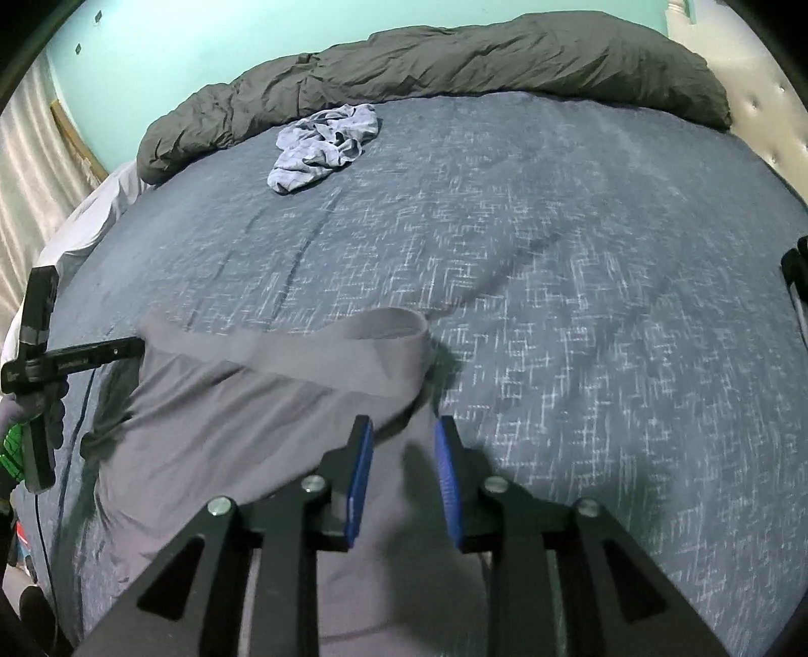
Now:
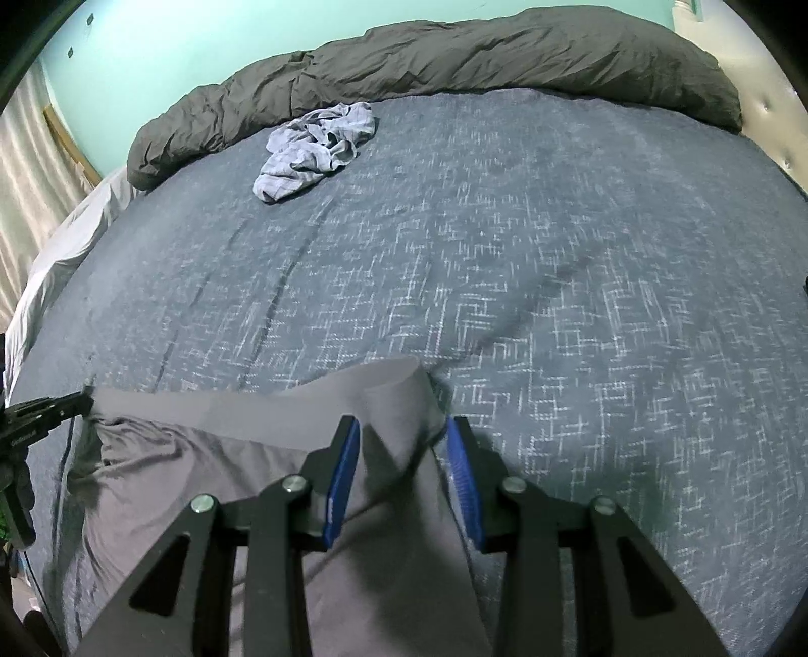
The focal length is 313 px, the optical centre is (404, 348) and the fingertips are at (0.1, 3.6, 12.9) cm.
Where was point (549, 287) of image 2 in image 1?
[523, 256]
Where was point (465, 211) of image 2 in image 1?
[456, 199]
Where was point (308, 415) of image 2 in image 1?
[325, 355]
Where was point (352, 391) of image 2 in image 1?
[361, 336]
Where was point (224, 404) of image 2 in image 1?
[253, 340]
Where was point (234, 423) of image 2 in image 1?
[260, 359]
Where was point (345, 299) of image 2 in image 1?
[354, 268]
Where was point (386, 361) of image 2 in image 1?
[389, 309]
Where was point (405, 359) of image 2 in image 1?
[404, 310]
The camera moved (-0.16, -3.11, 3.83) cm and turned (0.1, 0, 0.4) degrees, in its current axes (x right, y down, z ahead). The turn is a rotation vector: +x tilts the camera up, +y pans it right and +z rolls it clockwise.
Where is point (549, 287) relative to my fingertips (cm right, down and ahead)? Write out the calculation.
Match in image 1: (523, 256)
Lens distortion: too large to triangulate
Depth ≈ 17.6 cm
Right of the camera ≈ 9.0 cm
Down from the camera ≈ -3.8 cm
From the fingertips = (right, down, depth) - fingertips = (9.0, -3.8, 17.6) - (0.1, 3.6, 12.9) = (8.9, -7.4, 4.7) cm
Between the fingers? no
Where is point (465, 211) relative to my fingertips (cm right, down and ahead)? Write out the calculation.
Match in image 1: (456, 199)
Lens distortion: too large to triangulate
Depth ≈ 23.4 cm
Right of the camera ≈ 5.0 cm
Down from the camera ≈ -11.2 cm
From the fingertips = (right, down, depth) - fingertips = (5.0, -11.2, 23.4) - (0.1, 3.6, 12.9) = (4.9, -14.8, 10.5) cm
Between the fingers? no
